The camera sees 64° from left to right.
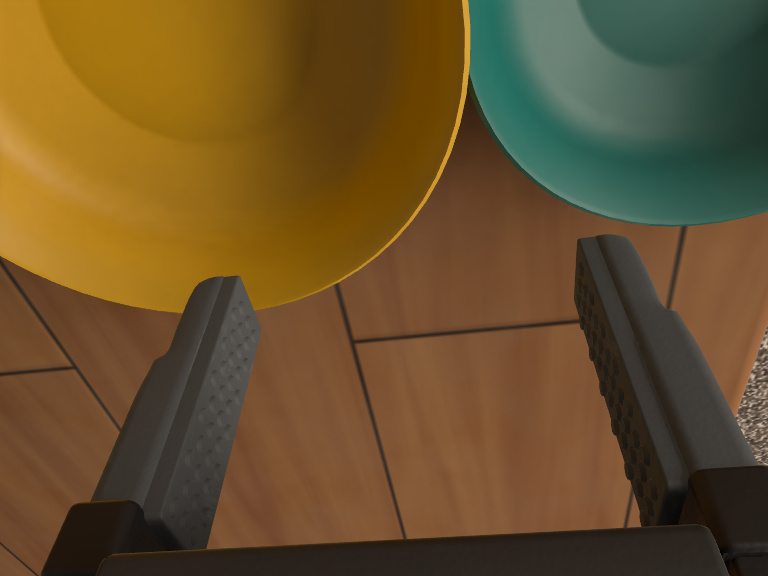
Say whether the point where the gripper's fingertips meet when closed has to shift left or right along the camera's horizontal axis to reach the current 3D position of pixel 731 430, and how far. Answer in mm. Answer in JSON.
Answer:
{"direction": "right", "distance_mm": 42}

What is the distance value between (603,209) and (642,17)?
0.191ft

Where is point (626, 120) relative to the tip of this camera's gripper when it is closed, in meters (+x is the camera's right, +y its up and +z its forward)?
(0.073, 0.054, 0.067)

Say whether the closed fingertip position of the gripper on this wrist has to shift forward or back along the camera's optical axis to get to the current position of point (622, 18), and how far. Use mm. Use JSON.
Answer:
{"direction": "forward", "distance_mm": 53}

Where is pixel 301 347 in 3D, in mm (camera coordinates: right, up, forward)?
(-39, -28, 289)

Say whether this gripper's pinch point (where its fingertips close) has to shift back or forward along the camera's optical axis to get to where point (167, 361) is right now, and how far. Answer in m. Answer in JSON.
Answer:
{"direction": "back", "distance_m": 0.019}

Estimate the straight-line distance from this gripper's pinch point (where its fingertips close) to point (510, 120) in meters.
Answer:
0.07

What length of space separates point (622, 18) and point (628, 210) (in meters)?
0.06

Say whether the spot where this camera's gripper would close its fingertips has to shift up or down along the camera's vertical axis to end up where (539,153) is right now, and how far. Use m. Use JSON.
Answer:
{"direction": "up", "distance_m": 0.039}

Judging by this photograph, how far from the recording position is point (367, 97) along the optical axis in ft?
0.63

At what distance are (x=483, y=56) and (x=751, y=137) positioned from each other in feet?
0.31

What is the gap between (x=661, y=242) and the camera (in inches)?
9.62

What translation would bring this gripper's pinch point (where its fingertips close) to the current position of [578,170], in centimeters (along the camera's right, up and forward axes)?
(5.5, 3.6, 5.7)

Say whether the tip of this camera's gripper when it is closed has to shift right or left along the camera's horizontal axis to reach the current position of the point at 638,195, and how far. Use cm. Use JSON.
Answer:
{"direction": "right", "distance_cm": 7.4}

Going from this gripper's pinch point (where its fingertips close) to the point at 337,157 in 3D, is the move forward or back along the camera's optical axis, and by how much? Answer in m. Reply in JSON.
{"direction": "forward", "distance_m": 0.076}

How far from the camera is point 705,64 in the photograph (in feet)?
0.62

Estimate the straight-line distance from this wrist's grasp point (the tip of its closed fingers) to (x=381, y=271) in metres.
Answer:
0.13

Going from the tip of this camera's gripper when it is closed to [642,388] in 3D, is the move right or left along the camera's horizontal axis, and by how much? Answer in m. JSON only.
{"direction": "right", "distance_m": 0.033}

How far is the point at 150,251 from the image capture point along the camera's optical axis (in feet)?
0.71

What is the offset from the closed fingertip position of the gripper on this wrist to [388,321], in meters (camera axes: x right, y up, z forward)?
(-0.003, -0.015, 0.146)
